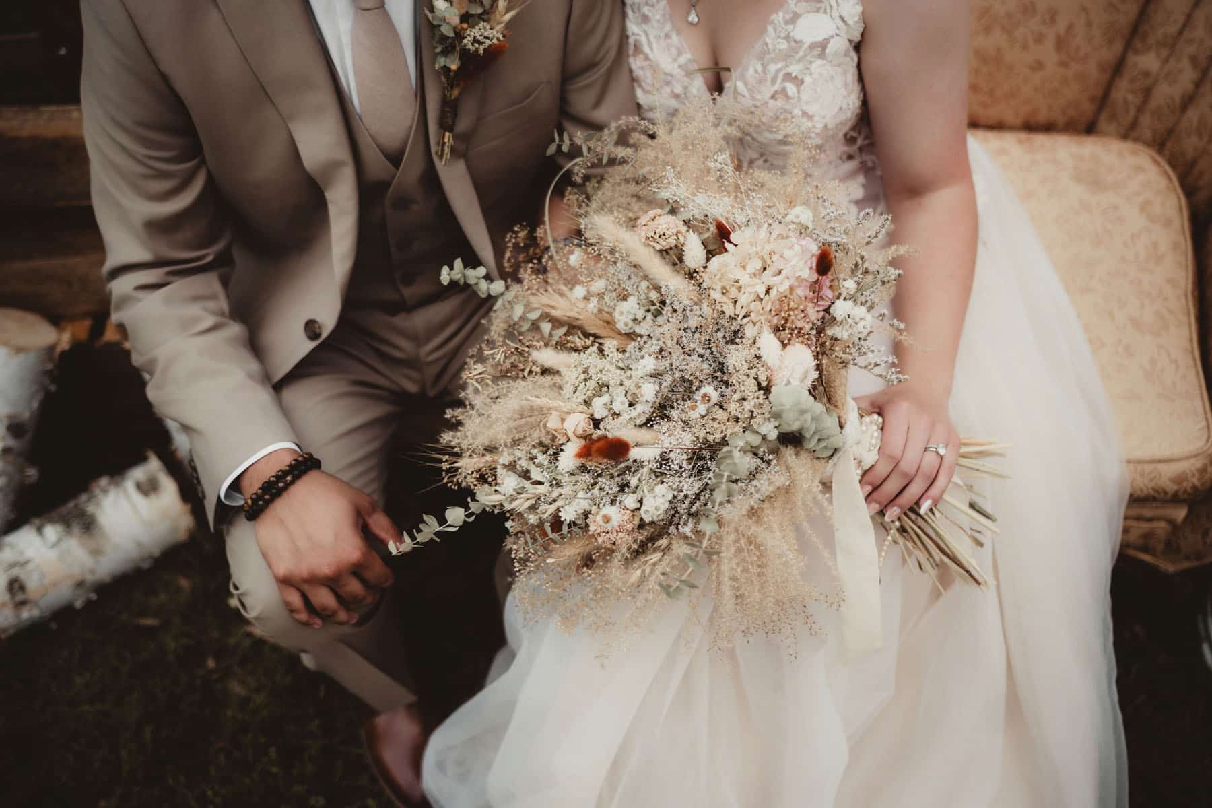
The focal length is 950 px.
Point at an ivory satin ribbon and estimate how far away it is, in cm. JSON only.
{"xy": [854, 559], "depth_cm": 68.4}
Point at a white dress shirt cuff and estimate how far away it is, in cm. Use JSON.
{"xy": [236, 475], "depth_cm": 84.9}
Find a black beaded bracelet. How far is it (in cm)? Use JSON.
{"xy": [278, 485], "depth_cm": 83.1}
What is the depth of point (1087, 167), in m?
1.12
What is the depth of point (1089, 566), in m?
0.82
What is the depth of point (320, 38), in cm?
81.3
